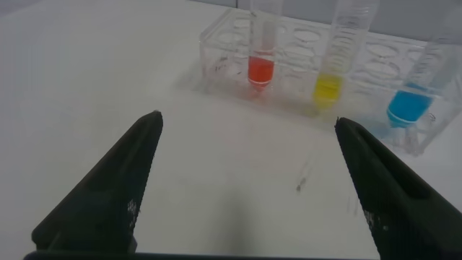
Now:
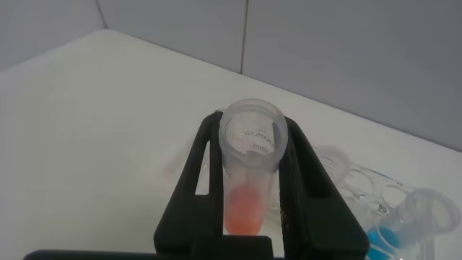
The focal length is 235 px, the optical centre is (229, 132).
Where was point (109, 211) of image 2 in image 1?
[120, 126]
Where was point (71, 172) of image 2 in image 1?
[72, 100]
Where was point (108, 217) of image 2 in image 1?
[120, 131]
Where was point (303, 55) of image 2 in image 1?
out of view
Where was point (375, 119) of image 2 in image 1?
[378, 31]
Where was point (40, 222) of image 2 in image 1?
[45, 143]
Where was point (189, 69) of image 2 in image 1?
[181, 11]
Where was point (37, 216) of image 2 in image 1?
[41, 138]
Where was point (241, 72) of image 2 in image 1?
[236, 6]
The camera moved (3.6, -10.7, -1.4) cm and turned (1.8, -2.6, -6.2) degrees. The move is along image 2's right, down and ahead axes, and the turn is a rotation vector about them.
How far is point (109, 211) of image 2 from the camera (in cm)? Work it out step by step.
In image 1: (120, 126)
Lens distortion: small
With the camera's turn undone = (120, 126) rotated by (-1.8, 2.6, 6.2) degrees = (134, 122)
Shift in y = 122 − 211 = -89 px
Pixels from centre = 122 − 132 = -10 px
Depth = (focal length × move down − pixels from centre × move ahead) ÷ shift = (235 × (-10.7) − (-10) × (-1.4)) ÷ (-89) = (-2514.5 − 14) ÷ (-89) = -2528.5 ÷ (-89) = 28.4 cm
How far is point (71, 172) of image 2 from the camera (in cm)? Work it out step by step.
In image 1: (72, 100)
Lens distortion: small
With the camera's turn undone = (72, 100) rotated by (-1.8, 2.6, 6.2) degrees = (91, 93)
Shift in y = 93 − 172 = -79 px
Pixels from centre = 93 − 132 = -39 px
Depth = (focal length × move down − pixels from centre × move ahead) ÷ shift = (235 × (-10.7) − (-39) × (-1.4)) ÷ (-79) = (-2514.5 − 54.6) ÷ (-79) = -2569.1 ÷ (-79) = 32.5 cm
